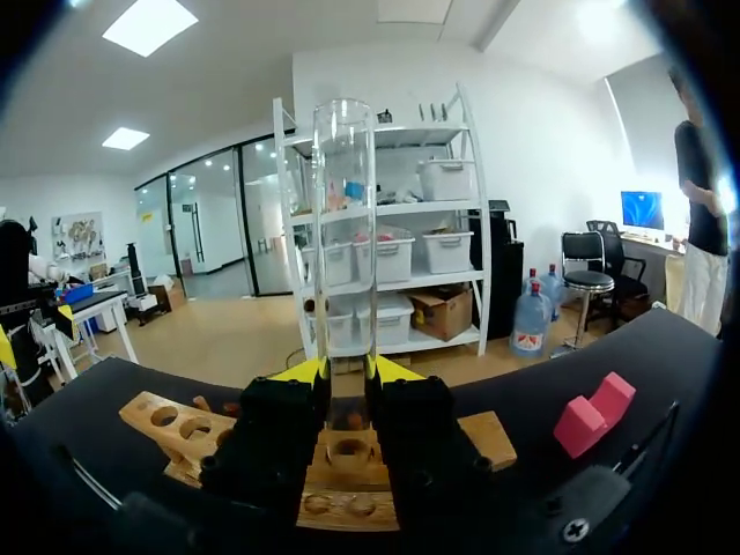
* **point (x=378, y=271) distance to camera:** 1312 millimetres
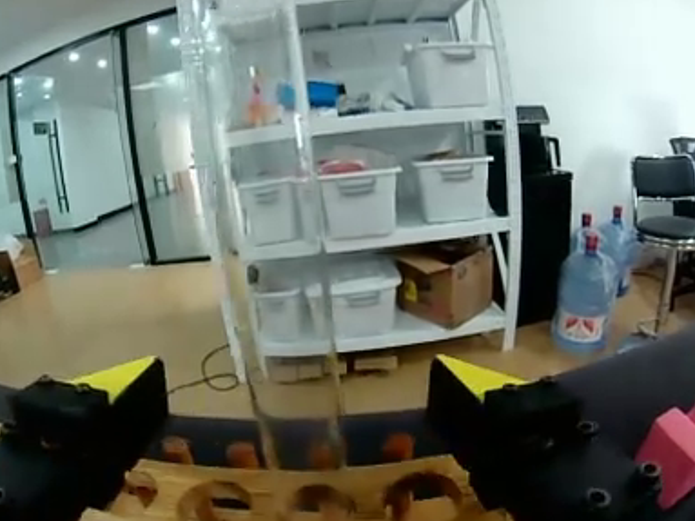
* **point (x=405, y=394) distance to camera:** 1383 millimetres
